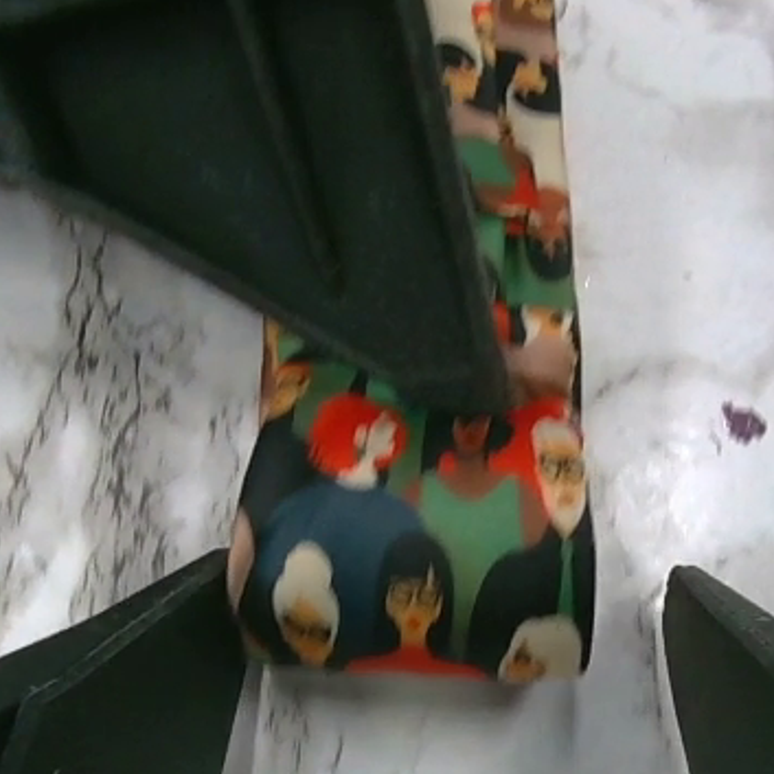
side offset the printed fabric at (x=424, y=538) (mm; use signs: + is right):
-1
